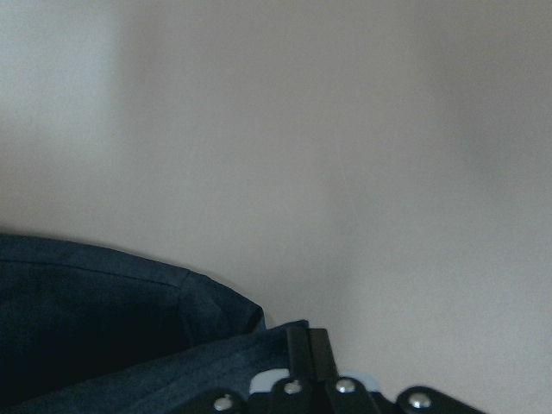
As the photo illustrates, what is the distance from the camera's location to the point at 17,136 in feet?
0.924

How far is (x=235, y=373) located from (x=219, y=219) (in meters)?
0.114

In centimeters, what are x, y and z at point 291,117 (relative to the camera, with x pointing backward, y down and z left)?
(-28.7, -6.3, -1.0)

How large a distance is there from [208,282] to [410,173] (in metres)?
0.154

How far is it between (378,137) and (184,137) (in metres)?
0.137

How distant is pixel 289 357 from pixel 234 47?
0.817ft

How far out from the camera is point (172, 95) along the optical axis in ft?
0.957

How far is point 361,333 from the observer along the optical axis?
0.243 m

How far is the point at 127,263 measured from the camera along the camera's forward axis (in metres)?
0.249

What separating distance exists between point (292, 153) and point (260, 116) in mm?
37

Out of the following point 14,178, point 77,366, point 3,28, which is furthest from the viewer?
point 3,28

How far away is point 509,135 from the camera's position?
0.934ft

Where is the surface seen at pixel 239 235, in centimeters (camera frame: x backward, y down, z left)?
(-26.0, 1.9, 2.5)

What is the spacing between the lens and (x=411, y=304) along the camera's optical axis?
9.81 inches

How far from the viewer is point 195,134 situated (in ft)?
0.925

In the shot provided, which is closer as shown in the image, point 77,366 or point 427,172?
point 77,366

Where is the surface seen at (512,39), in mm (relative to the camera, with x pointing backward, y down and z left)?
(-312, -131, -185)

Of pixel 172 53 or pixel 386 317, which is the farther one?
pixel 172 53

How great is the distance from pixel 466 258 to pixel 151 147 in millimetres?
224

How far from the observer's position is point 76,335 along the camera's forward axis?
239mm

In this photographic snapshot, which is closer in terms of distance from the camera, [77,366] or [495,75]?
[77,366]

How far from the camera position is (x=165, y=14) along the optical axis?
12.50 inches

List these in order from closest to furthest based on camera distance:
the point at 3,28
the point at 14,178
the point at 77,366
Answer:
the point at 77,366
the point at 14,178
the point at 3,28
